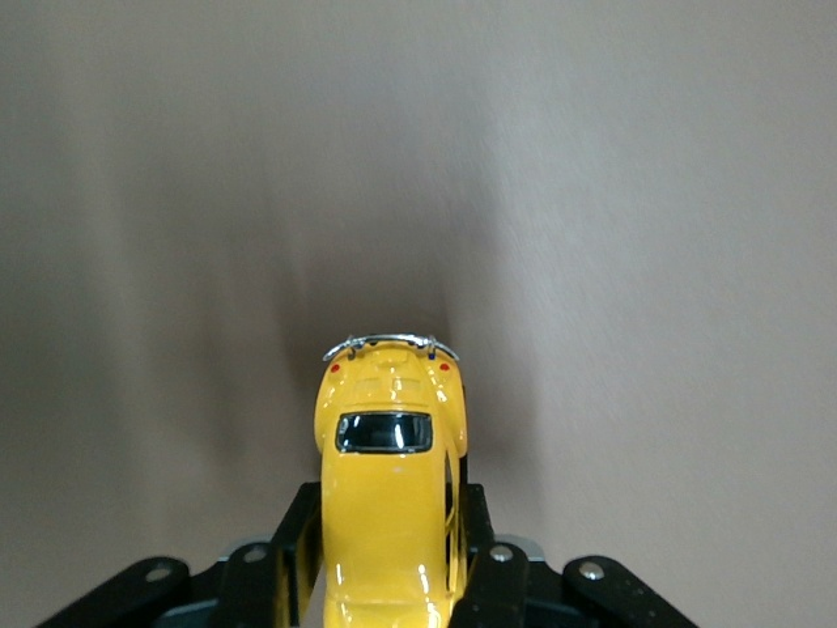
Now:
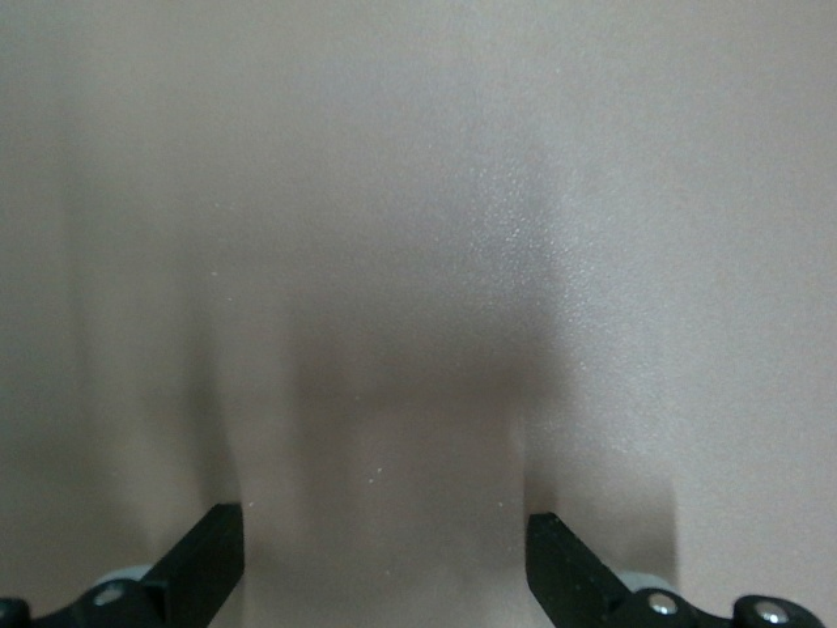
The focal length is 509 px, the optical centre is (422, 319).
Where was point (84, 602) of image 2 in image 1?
on the gripper
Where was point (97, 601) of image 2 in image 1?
on the gripper
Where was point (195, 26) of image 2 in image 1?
out of view
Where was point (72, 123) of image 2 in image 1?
out of view
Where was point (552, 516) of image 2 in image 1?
on the gripper
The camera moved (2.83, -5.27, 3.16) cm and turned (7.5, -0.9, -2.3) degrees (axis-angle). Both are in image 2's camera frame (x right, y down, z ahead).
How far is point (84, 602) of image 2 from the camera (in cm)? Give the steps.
In image 1: it moves with the camera, so can't triangulate
Estimated depth ≈ 10.2 cm
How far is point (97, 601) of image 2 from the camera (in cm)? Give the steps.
In image 1: it moves with the camera, so can't triangulate
Estimated depth ≈ 10.1 cm
